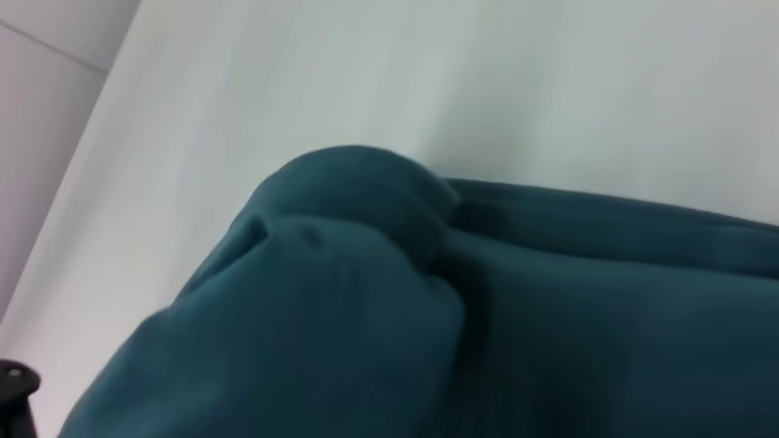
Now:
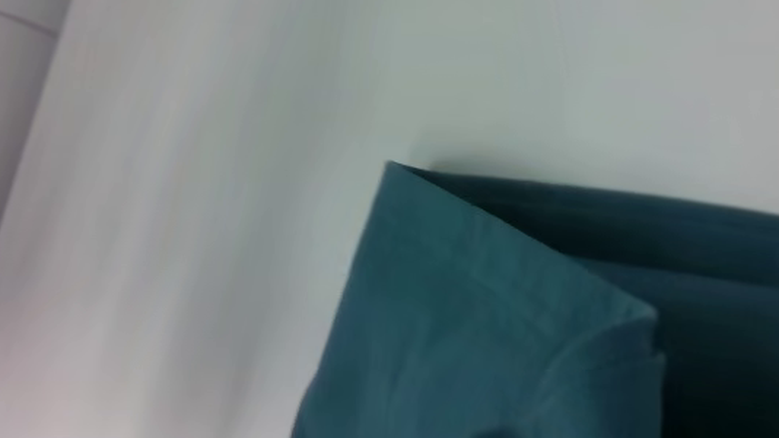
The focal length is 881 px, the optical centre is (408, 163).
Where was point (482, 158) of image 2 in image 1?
[466, 169]
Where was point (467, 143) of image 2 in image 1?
[455, 157]
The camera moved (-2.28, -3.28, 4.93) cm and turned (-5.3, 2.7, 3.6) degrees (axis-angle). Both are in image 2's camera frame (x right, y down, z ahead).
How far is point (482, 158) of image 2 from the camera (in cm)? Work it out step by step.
Match in image 1: (466, 169)
Lens distortion: small
Corrected for the turn = (466, 169) rotated by (5.3, -2.7, -3.6) degrees = (422, 85)
Disparity in y = 85 − 158 = -73 px
Pixels from centre = 85 − 163 = -78 px
Depth = (focal length × move down − pixels from centre × move ahead) ÷ disparity = (881 × (-3.28) − (-78) × 4.93) ÷ (-73) = (-2889.68 − (-384.54)) ÷ (-73) = -2505.14 ÷ (-73) = 34.3 cm
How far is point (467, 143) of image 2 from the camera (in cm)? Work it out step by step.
Match in image 1: (455, 157)
Lens distortion: small
Corrected for the turn = (455, 157) rotated by (5.3, -2.7, -3.6) degrees = (411, 74)
Disparity in y = 74 − 143 = -69 px
Pixels from centre = 74 − 163 = -89 px
Depth = (focal length × move down − pixels from centre × move ahead) ÷ disparity = (881 × (-3.28) − (-89) × 4.93) ÷ (-69) = (-2889.68 − (-438.77)) ÷ (-69) = -2450.91 ÷ (-69) = 35.5 cm
